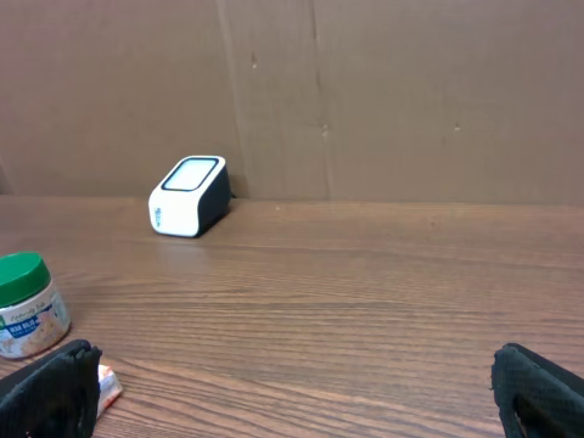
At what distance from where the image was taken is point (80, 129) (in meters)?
0.79

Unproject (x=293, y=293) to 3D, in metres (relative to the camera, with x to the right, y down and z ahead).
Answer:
(0.002, 0.082, 0.433)

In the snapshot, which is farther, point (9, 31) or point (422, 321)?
point (9, 31)

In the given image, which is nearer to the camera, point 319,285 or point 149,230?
point 319,285

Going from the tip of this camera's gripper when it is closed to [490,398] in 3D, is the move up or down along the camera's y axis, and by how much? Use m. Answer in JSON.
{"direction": "down", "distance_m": 0.098}

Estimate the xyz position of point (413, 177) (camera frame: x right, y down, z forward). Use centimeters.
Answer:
(18.4, -6.4, 59.3)

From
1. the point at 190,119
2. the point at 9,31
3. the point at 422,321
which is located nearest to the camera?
the point at 422,321

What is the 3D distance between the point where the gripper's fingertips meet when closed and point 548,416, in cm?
5.1

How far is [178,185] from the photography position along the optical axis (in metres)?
0.60

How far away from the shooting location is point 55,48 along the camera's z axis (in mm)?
720

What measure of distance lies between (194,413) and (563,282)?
372mm

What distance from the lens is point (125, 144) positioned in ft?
2.48

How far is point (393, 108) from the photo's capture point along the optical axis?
558mm

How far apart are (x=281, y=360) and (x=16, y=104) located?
0.82m

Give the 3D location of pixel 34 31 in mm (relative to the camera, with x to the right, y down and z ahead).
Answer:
(-465, -340, 722)

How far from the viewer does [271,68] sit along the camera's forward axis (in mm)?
591

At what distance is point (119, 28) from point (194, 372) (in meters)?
0.58

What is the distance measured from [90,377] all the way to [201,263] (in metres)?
0.43

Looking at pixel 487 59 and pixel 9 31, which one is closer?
pixel 487 59

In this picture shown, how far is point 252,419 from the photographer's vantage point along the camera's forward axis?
296mm

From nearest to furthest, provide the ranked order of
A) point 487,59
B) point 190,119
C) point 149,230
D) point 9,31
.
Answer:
point 487,59 → point 149,230 → point 190,119 → point 9,31

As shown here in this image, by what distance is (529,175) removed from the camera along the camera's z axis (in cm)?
53.9

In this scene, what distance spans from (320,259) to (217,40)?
37.1 cm

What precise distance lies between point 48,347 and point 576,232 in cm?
60.4

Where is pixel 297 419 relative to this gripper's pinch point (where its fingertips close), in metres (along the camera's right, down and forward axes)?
(0.001, 0.113, 0.196)

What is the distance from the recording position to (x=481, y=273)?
42.2 cm

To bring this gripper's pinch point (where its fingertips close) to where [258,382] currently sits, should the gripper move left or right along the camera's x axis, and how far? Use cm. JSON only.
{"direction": "left", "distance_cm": 3.1}
